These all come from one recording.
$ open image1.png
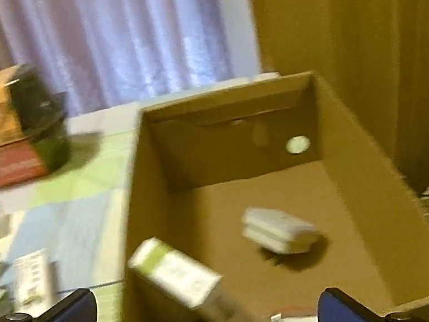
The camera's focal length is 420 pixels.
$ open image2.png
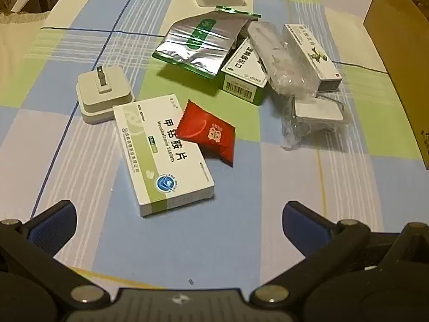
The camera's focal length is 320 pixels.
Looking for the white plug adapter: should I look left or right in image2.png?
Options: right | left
left
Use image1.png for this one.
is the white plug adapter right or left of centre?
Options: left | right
right
